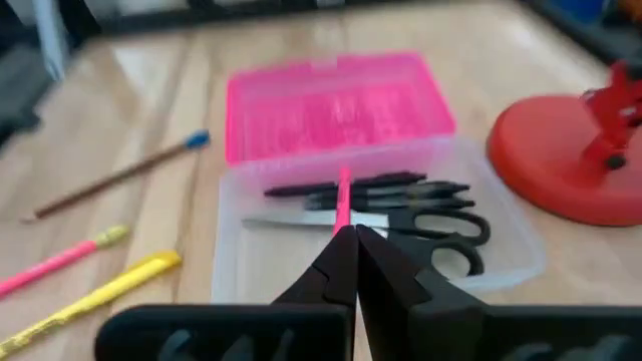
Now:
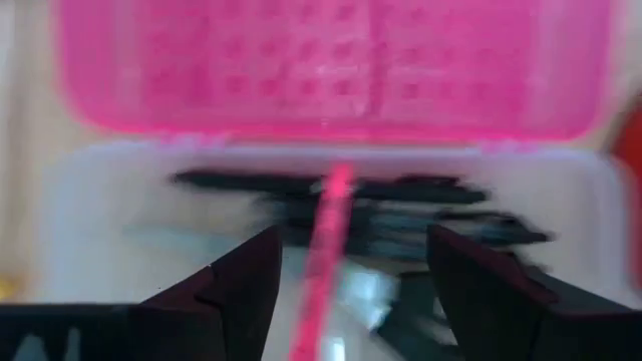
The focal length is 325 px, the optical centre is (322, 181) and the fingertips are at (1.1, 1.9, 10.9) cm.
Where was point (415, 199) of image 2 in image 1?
[388, 184]
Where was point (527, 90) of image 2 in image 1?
[415, 116]
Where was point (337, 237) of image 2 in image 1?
[349, 211]
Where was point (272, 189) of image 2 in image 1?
[313, 190]
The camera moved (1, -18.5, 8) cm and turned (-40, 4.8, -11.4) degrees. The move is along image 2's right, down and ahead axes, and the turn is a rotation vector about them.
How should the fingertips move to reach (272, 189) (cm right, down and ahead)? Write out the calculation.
Same point in image 1: (313, 190)
Lens distortion: small
With the camera's turn undone = (313, 190) rotated by (40, -4.8, 11.4) degrees = (304, -82)
Parallax in y = -82 - 189 = -271 px
Pixels from centre = -82 - 181 = -263 px
Depth = (focal length · move down - pixels from centre · move ahead) / parallax = (325 · (-18.5) - (-263) · 8) / (-271) = (-6012.5 - (-2104)) / (-271) = -3908.5 / (-271) = 14.4 cm
Right of the camera = (x - centre x) · depth / focal length = (272 - 322) · 14.4 / 325 = -2.2 cm
Down from the camera = (y - centre y) · depth / focal length = (189 - 181) · 14.4 / 325 = 0.4 cm
Offset = (right, down, depth) - fingertips = (-2.2, 0.4, 14.4) - (1.1, 1.9, 10.9) = (-3.3, -1.5, 3.5) cm
Between the fingers? no
